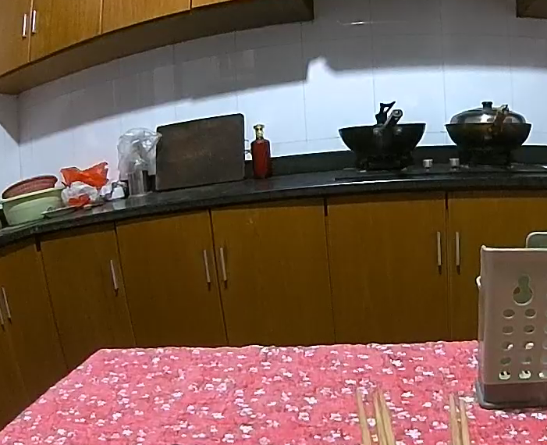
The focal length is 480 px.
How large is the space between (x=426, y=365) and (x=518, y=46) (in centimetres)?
186.7

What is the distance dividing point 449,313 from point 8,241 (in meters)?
1.593

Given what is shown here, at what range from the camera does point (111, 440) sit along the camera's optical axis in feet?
1.275

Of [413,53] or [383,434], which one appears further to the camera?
[413,53]

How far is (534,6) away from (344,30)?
0.805 m

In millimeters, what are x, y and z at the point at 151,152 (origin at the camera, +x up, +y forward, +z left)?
(326, 2130, 561)

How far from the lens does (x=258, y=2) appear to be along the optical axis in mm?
1728

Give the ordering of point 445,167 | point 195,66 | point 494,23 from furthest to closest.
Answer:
point 195,66 → point 494,23 → point 445,167

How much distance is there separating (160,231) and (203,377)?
1172mm

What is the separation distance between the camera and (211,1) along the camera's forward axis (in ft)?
5.587

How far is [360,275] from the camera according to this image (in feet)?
4.931

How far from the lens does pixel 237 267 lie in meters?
1.582

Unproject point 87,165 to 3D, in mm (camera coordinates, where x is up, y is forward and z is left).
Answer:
(316, 2293, 950)

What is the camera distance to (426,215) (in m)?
1.436

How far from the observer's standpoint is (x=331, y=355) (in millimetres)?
506

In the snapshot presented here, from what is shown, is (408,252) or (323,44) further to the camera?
(323,44)

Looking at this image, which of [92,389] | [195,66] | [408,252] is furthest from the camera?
[195,66]

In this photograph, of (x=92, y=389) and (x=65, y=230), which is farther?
(x=65, y=230)

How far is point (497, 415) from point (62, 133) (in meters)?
2.447

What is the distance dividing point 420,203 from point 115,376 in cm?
113.6

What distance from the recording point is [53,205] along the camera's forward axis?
2.101 m

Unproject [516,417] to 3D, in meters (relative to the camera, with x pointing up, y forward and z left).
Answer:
(-0.159, 0.335, -0.197)

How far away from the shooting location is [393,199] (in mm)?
1452
